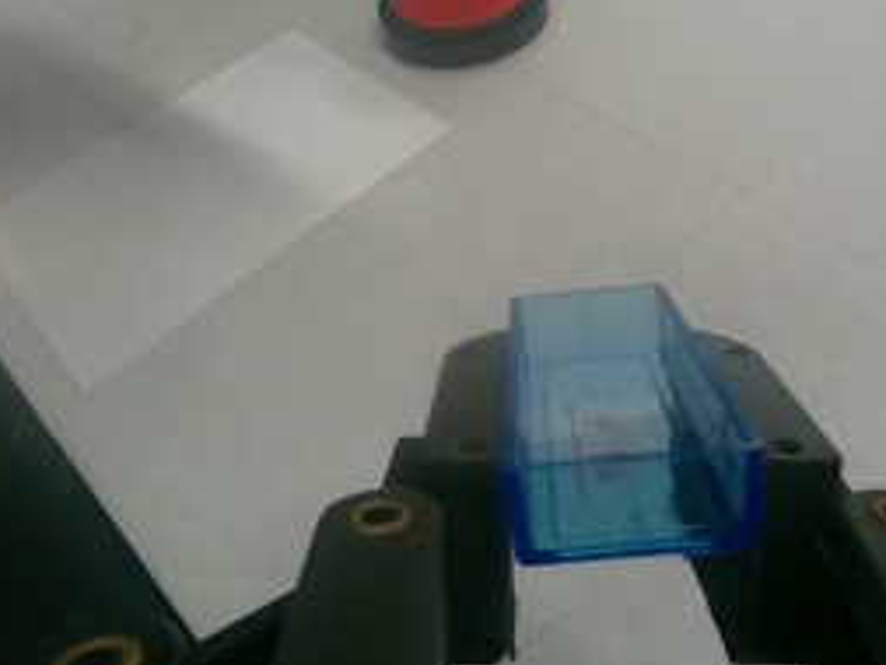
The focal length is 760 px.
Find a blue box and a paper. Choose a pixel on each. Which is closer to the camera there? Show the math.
Blue box: at (635, 456), depth: about 7.7 cm
Paper: at (145, 229), depth: about 26.5 cm
Comparison: 7.7 < 26.5
Closer to the camera: blue box
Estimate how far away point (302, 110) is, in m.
0.292
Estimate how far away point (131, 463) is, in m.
0.212
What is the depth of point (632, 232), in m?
0.238
